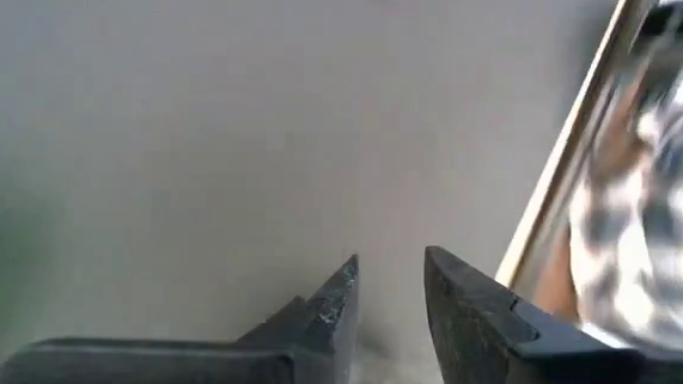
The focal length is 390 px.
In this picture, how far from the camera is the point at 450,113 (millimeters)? 249 mm.
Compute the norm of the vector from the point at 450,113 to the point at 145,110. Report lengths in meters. 0.176 m.
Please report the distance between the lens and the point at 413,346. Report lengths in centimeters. 26.6 cm.
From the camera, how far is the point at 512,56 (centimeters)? 26.0 cm.
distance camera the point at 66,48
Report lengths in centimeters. 17.4 cm.
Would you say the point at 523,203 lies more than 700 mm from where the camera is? No.
